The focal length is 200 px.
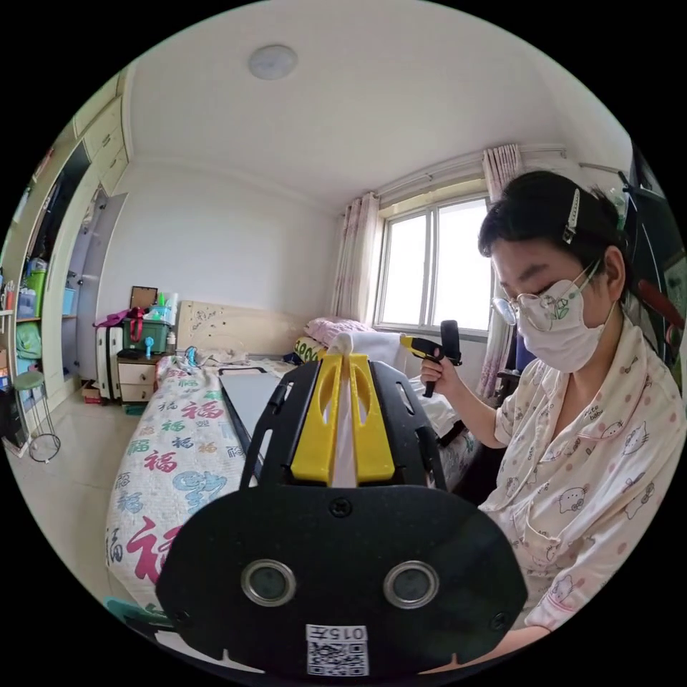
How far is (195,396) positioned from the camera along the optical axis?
1.408 m

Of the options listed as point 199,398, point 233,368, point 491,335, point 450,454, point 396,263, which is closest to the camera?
point 450,454

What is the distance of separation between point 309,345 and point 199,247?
260.0 cm

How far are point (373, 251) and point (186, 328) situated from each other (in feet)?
11.478

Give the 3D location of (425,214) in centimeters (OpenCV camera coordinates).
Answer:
(137.9, -240.2, 289.7)

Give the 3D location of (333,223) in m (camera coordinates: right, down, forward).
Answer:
(-0.299, -2.918, 4.068)

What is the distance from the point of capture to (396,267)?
3.431m

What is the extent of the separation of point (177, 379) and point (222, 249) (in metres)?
2.418

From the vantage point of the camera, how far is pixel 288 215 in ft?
11.292

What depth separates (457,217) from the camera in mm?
2468

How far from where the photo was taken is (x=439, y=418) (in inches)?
47.37

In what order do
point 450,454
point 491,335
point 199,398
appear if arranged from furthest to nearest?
point 491,335, point 199,398, point 450,454

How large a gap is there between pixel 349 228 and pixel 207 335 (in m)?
3.300

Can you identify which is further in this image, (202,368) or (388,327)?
(388,327)

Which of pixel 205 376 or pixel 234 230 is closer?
pixel 205 376

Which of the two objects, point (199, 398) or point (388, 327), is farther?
point (388, 327)

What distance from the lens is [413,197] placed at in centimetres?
277.1

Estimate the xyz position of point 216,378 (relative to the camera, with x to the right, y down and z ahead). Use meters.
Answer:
(-1.470, 0.302, 1.981)

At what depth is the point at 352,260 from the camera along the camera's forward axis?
356.2cm

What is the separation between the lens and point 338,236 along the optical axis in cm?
399.7

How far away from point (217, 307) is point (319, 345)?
74.28 inches

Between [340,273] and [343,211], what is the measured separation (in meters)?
1.661

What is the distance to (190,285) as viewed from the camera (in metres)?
2.636
